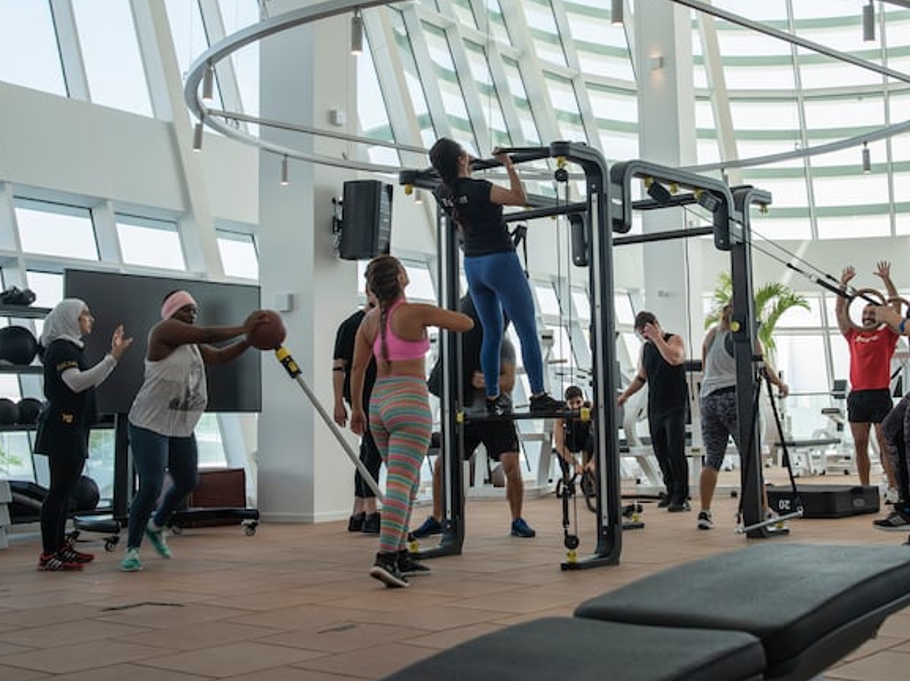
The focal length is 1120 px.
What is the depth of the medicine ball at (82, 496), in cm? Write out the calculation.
Edge pixels: (84, 474), (84, 512)
True span: about 26.8 cm
Apparent span = 512 - 474 = 38 px
Depth = focal length * true span / apparent span = 1120 * 26.8 / 38 = 789.9 cm
